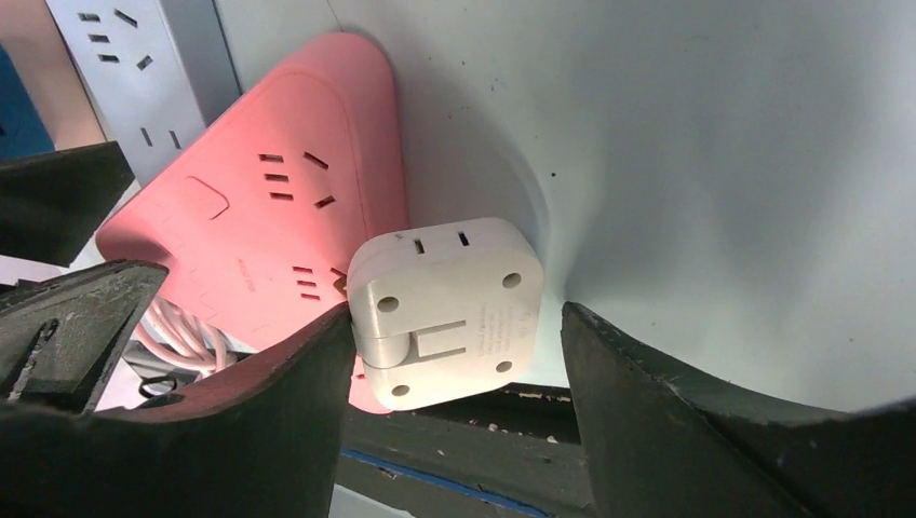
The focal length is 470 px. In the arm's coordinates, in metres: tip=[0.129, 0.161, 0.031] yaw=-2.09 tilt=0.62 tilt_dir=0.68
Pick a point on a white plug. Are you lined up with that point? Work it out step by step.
White plug: at (446, 280)
Spot straight below the gripper: (460, 314)
Gap right in the picture ≈ 0.004 m
Gap up in the picture ≈ 0.025 m
Picture right, in the arm's axes = (cos(yaw), sin(yaw)) = (cos(-2.09), sin(-2.09)) = (-0.496, -0.868)
Picture up, in the arm's axes = (-sin(yaw), cos(yaw)) = (0.868, -0.496)
Move = gap right × picture right + gap up × picture up = 0.004 × (-0.496, -0.868) + 0.025 × (0.868, -0.496) = (0.020, -0.016) m
Goal = tip + move = (0.129, 0.161) + (0.020, -0.016) = (0.149, 0.145) m
Distance to move = √(0.020² + (-0.016)²) = 0.026 m
Lined up (within 0.02 m)? 0.026 ≥ 0.02, so no
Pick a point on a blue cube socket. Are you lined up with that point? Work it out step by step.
Blue cube socket: at (24, 134)
Spot straight below the gripper: (460, 314)
Gap right in the picture ≈ -0.253 m
Gap up in the picture ≈ 0.010 m
Picture right, in the arm's axes = (cos(yaw), sin(yaw)) = (cos(-2.09), sin(-2.09)) = (-0.496, -0.868)
Picture up, in the arm's axes = (-sin(yaw), cos(yaw)) = (0.868, -0.496)
Move = gap right × picture right + gap up × picture up = -0.253 × (-0.496, -0.868) + 0.010 × (0.868, -0.496) = (0.134, 0.215) m
Goal = tip + move = (0.129, 0.161) + (0.134, 0.215) = (0.263, 0.376) m
Distance to move = √(0.134² + 0.215²) = 0.253 m
Lined up (within 0.02 m)? 0.253 ≥ 0.02, so no
